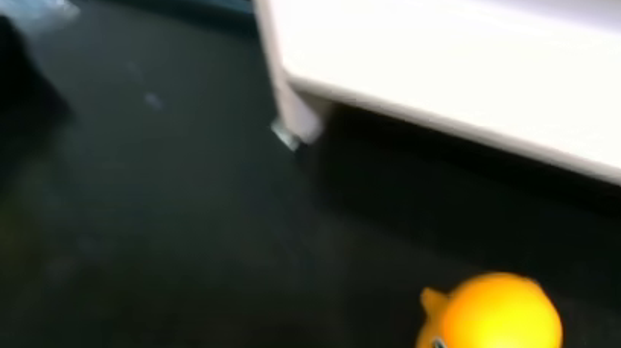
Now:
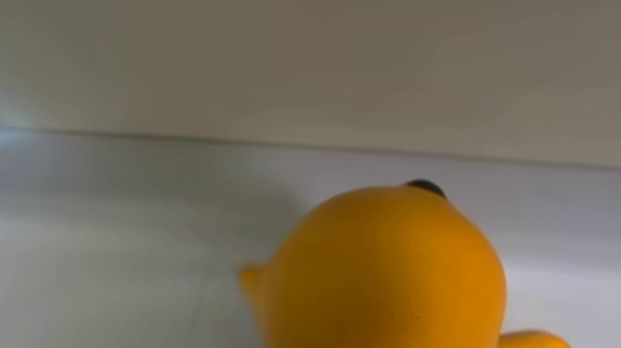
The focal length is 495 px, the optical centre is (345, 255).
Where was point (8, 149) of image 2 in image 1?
out of view
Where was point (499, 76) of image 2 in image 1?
out of view
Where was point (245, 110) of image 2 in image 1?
out of view
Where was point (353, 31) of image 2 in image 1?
out of view
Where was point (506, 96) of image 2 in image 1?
out of view
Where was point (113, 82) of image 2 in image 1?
out of view
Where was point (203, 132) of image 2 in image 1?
out of view
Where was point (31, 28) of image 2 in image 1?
out of view
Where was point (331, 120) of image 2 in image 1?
out of view
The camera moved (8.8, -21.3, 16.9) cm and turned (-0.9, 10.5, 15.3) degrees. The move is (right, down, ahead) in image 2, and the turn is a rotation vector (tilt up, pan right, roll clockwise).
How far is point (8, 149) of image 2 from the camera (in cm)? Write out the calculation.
Same point in image 1: out of view, so can't triangulate
Estimated depth ≈ 28.2 cm
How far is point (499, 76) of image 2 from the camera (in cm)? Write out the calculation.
Same point in image 1: out of view, so can't triangulate
Estimated depth ≈ 21.2 cm
